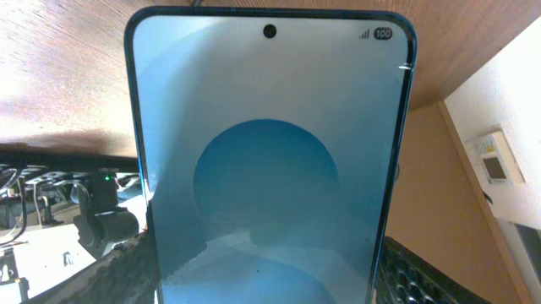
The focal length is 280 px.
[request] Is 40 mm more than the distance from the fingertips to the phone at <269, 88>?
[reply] No
